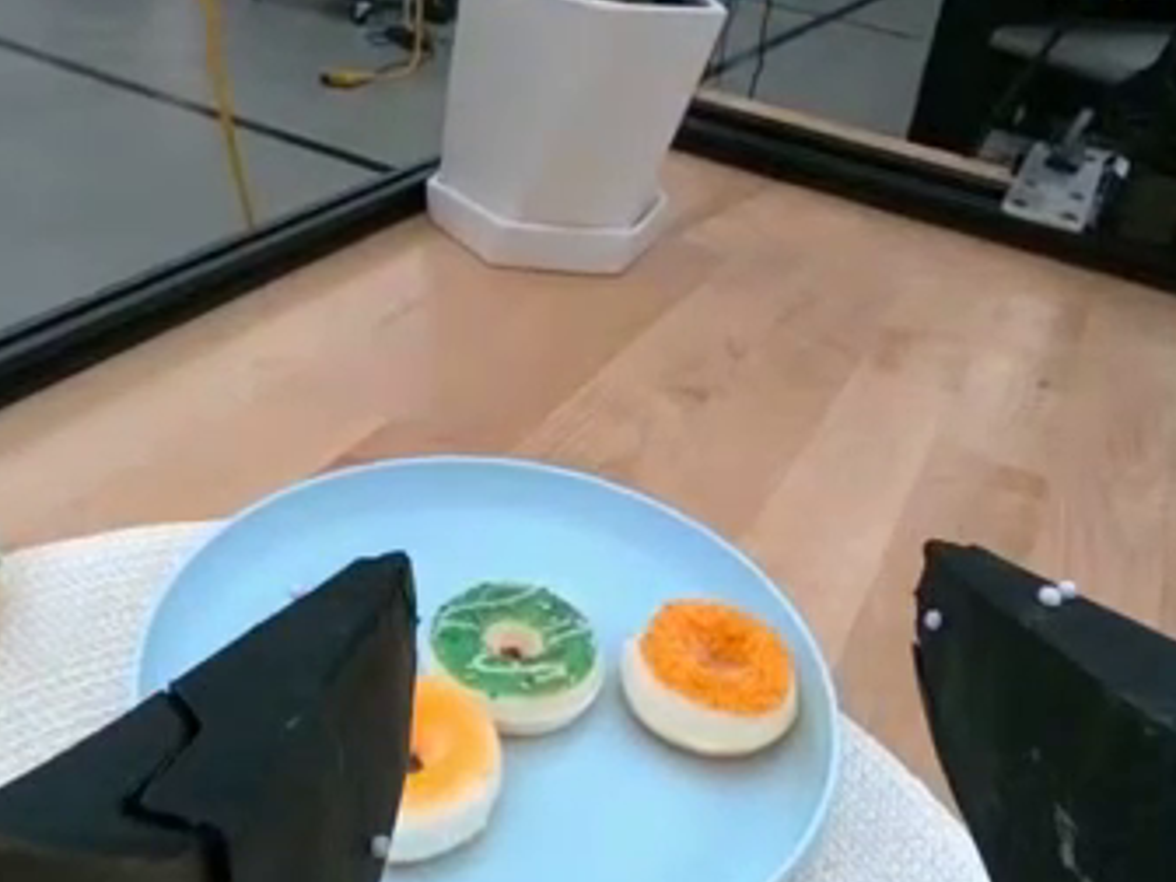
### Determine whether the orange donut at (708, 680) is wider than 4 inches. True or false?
False

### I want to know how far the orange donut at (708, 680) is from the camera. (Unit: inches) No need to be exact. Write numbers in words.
Twelve inches

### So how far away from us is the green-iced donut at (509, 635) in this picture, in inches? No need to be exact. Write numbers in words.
Thirteen inches

